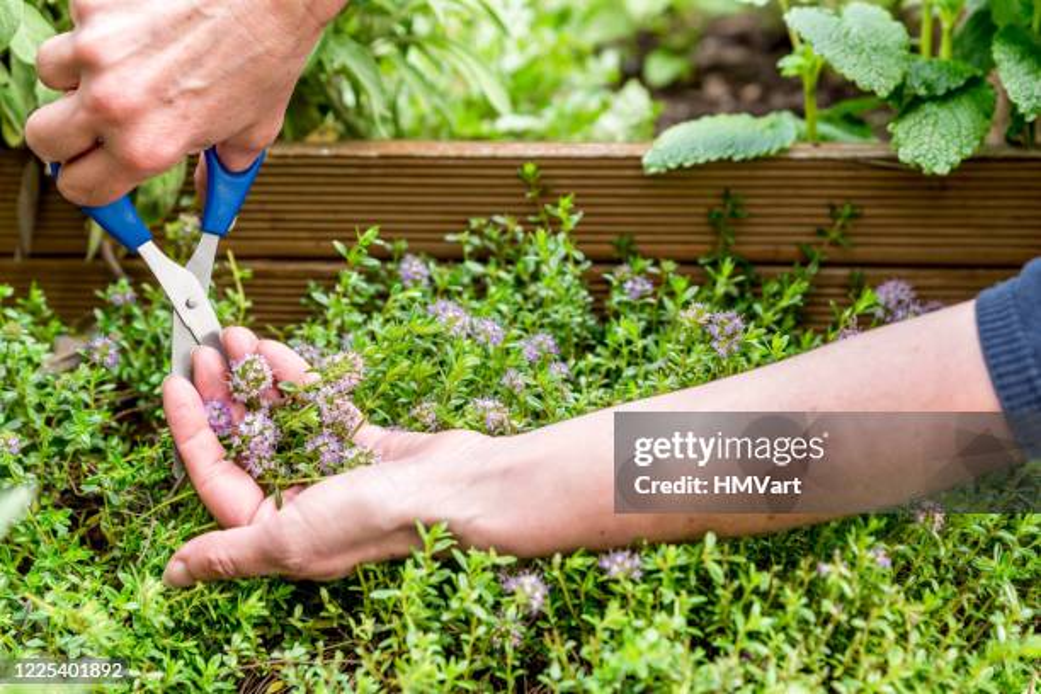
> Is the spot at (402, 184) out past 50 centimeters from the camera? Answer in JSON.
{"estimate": true}
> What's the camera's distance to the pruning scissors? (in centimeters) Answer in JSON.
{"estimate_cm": 93.9}
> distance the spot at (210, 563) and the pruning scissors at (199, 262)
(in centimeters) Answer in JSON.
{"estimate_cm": 17.8}
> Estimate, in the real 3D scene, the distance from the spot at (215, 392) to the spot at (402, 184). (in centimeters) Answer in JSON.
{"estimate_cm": 24.1}
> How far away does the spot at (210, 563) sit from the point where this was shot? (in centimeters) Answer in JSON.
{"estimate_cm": 83.5}
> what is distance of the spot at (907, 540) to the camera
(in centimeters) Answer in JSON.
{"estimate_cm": 84.0}
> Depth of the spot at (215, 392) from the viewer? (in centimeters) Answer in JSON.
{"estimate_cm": 91.0}
